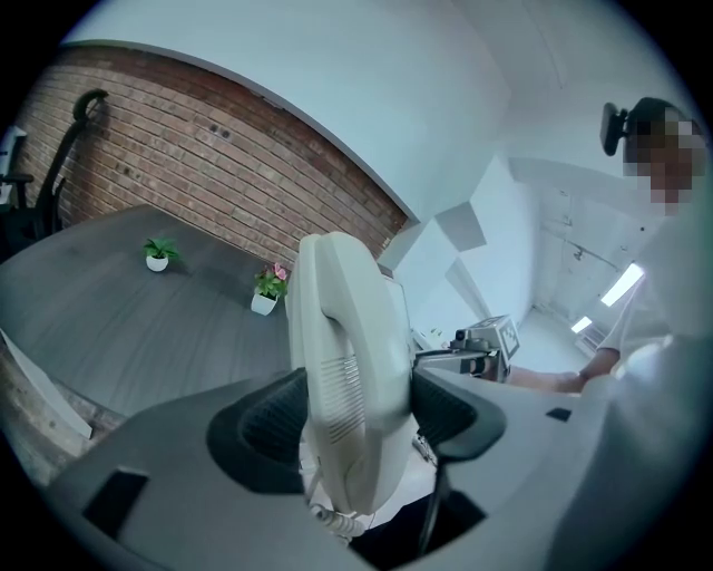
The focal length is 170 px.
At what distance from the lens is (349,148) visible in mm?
605

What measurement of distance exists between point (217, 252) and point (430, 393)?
2.678 ft

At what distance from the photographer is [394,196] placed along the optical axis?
0.813 metres

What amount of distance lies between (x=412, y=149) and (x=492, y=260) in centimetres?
129.1

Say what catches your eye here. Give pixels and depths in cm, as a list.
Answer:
- handset [350, 367]: 9.4 cm

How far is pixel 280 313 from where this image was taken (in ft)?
1.756

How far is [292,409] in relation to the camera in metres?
0.067

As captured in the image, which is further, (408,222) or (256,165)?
(408,222)

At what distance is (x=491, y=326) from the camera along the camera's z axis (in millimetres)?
211

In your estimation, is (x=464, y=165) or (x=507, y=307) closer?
(x=464, y=165)

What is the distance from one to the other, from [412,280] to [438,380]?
0.995 metres

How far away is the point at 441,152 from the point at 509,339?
1.023m

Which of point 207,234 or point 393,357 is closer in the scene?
point 393,357

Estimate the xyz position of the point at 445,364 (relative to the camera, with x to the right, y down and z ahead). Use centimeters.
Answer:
(11.1, 9.9, 18.5)

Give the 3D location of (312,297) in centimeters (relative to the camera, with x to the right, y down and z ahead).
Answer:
(-2.6, 0.7, 9.5)

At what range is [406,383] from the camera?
0.259 feet

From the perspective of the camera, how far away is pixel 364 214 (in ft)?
2.982

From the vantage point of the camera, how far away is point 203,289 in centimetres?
38.0
